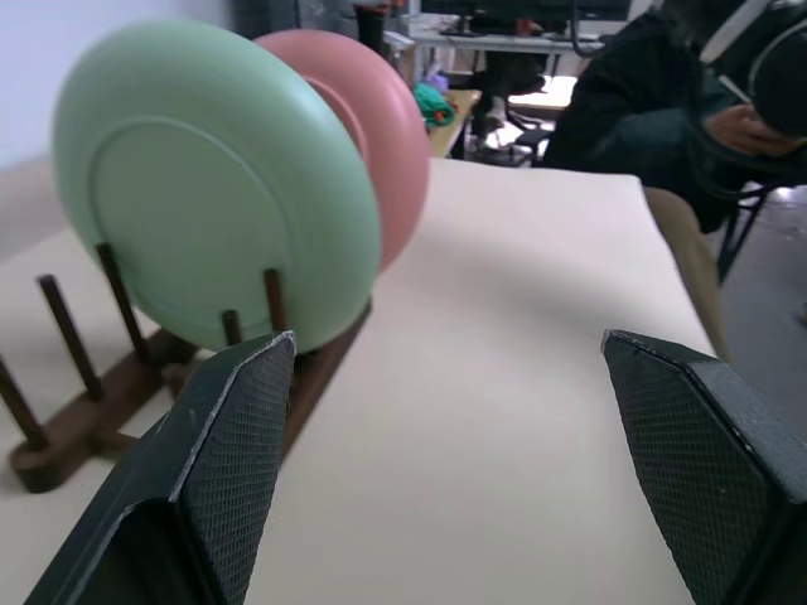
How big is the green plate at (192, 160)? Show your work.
True size ≈ 16.6 cm
Endpoints: (94, 48), (342, 330)
Size in pixels = √((342 − 94)² + (330 − 48)²) = 376 px
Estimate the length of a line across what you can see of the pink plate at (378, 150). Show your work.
True size ≈ 12.9 cm
Endpoints: (312, 30), (417, 221)
Size in pixels = √((417 − 312)² + (221 − 30)²) = 218 px
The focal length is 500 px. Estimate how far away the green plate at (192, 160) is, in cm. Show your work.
Depth = focal length × true size ÷ size in pixels = 500 × 16.6 ÷ 376 = 22.1 cm
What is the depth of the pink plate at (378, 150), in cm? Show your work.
Depth = focal length × true size ÷ size in pixels = 500 × 12.9 ÷ 218 = 29.6 cm
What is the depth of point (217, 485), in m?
0.065
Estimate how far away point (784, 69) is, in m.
0.268
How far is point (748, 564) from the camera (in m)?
0.061
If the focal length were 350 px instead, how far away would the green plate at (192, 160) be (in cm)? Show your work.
Depth = focal length × true size ÷ size in pixels = 350 × 16.6 ÷ 376 = 15.5 cm
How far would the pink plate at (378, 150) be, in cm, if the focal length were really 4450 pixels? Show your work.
Depth = focal length × true size ÷ size in pixels = 4450 × 12.9 ÷ 218 = 263.3 cm
